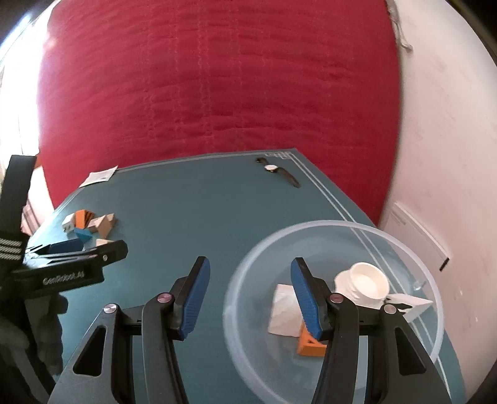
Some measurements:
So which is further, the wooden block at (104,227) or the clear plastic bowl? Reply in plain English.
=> The wooden block is the more distant one.
